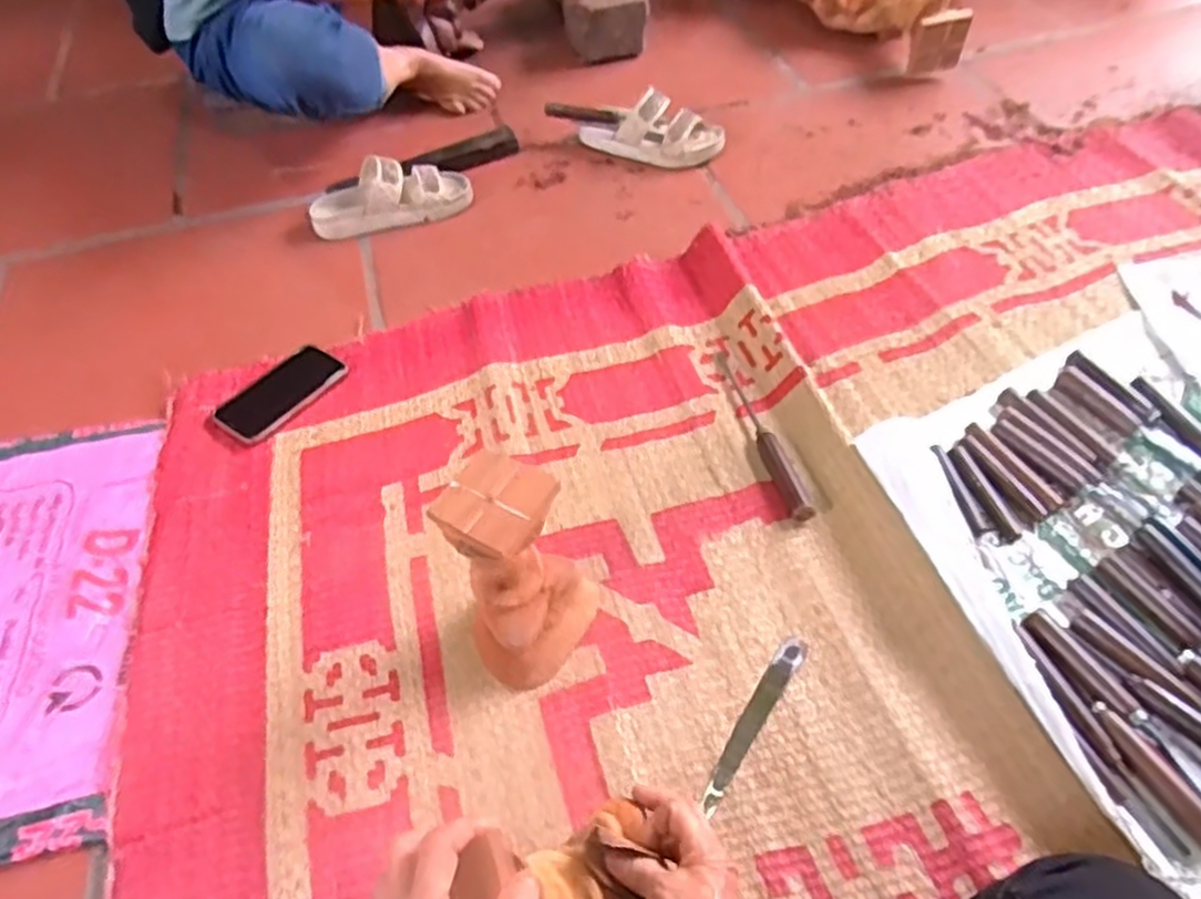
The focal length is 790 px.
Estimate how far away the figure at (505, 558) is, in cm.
67.0
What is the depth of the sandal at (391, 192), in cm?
113.8
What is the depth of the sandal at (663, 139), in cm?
119.7
